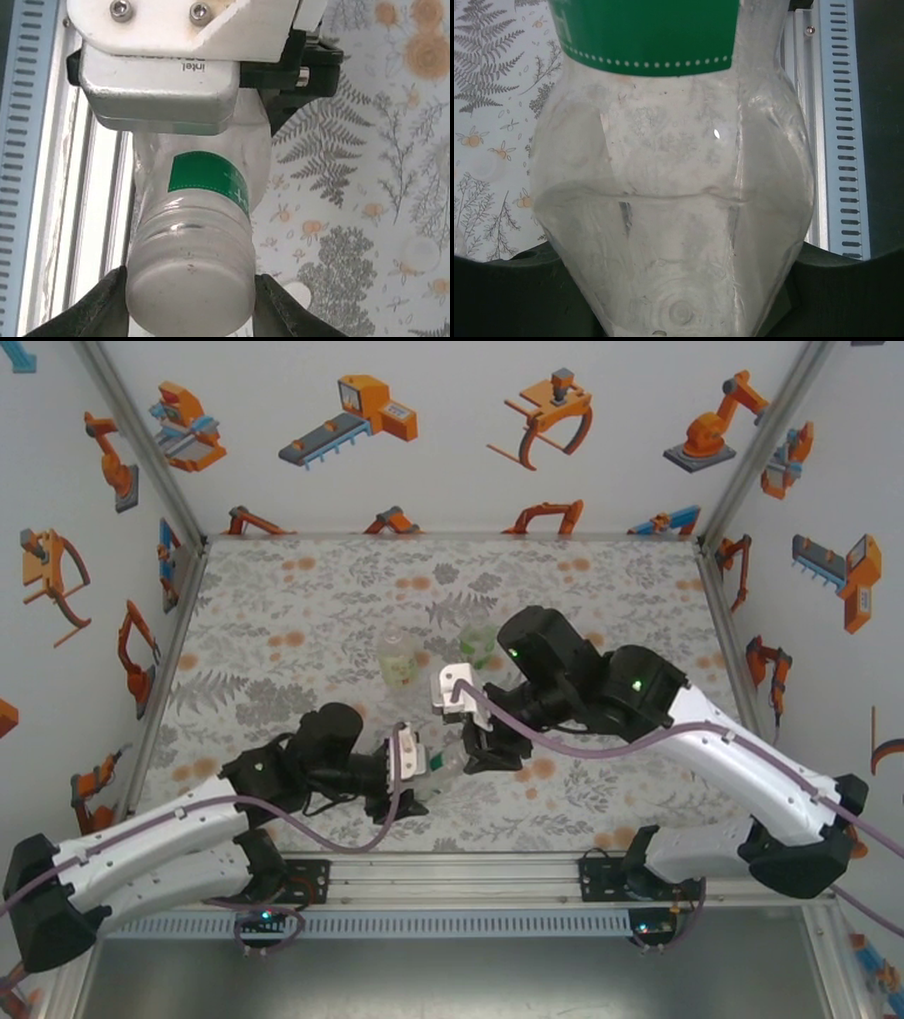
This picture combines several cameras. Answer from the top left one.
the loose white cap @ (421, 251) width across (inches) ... 1.3
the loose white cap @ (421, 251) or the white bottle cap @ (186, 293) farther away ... loose white cap
